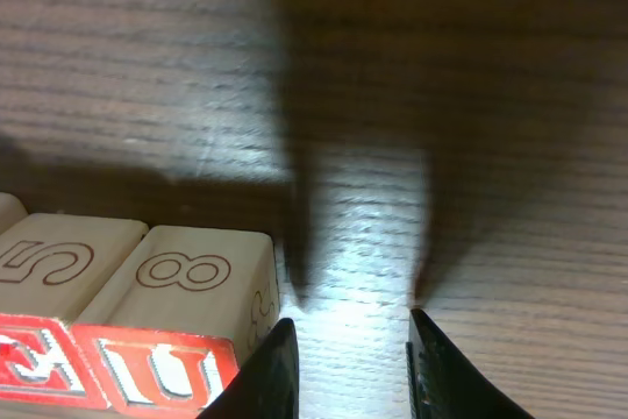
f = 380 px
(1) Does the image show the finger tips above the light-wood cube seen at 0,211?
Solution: no
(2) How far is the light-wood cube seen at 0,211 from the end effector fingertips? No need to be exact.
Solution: 3 in
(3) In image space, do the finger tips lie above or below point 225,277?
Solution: below
